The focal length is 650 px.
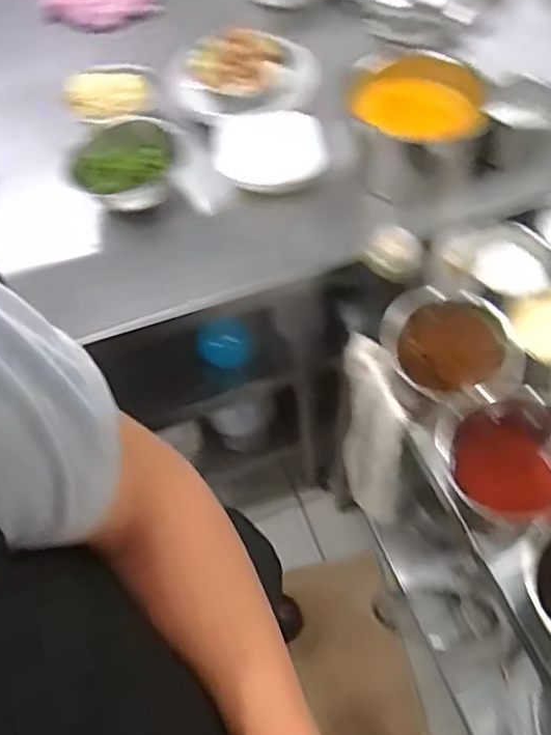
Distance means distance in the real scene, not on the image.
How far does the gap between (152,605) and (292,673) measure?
0.309ft

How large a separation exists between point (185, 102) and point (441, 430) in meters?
0.66

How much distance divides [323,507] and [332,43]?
3.317ft

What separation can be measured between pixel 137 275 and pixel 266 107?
1.087ft

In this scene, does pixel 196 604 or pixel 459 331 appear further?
pixel 459 331

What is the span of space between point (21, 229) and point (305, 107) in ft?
1.55

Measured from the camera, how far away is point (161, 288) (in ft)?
3.30

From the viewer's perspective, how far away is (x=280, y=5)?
1.26 meters

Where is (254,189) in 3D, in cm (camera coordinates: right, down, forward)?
(-3.0, -26.4, 96.5)

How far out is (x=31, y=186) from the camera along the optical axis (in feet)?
3.30

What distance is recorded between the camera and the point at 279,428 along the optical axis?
55.26 inches

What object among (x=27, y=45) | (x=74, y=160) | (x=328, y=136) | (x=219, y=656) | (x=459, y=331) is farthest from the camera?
(x=27, y=45)

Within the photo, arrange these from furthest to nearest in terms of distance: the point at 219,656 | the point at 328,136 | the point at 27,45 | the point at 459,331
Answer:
1. the point at 27,45
2. the point at 328,136
3. the point at 459,331
4. the point at 219,656

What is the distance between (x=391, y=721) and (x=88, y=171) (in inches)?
46.69

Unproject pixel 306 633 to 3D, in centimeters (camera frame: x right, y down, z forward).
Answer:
(7.0, 59.4, 142.4)

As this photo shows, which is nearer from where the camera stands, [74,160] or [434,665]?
[74,160]

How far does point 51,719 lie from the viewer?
1.177 feet

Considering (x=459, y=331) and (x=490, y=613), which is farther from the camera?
(x=490, y=613)

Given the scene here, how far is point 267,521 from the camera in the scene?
63.39 inches

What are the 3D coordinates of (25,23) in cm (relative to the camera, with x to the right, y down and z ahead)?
(-48.9, -67.5, 129.7)

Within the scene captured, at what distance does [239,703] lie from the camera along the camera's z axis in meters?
0.37

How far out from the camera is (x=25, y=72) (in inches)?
51.41

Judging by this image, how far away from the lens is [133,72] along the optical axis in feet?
3.50
